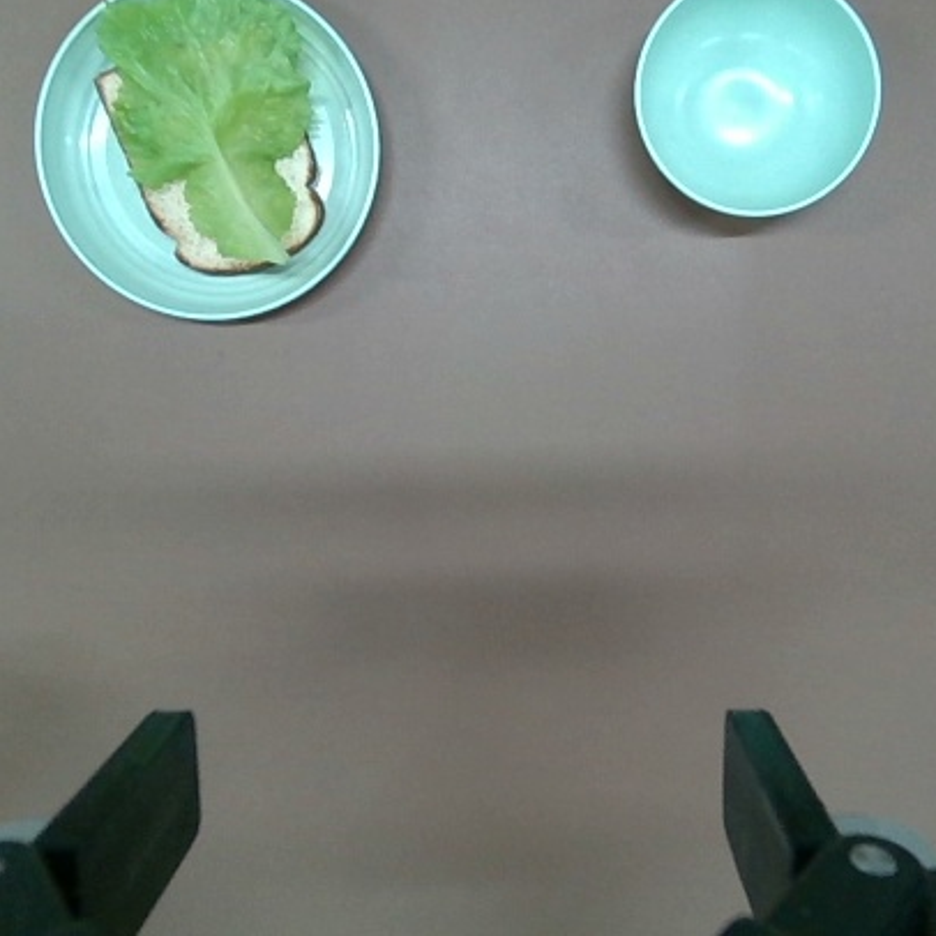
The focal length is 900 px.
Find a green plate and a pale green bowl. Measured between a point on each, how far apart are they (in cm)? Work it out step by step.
Green plate: at (93, 199), depth ≈ 53.0 cm
Pale green bowl: at (759, 65), depth ≈ 52.6 cm
Gap in the image plane ≈ 40.4 cm
Depth gap = 53.0 - 52.6 = 0.4 cm
Distance = √(gap in the image plane² + depth gap²) = √(40.4² + 0.4²) = 40.4 cm
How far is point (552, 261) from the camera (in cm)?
55.1
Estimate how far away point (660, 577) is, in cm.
57.1
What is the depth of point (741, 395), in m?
0.560
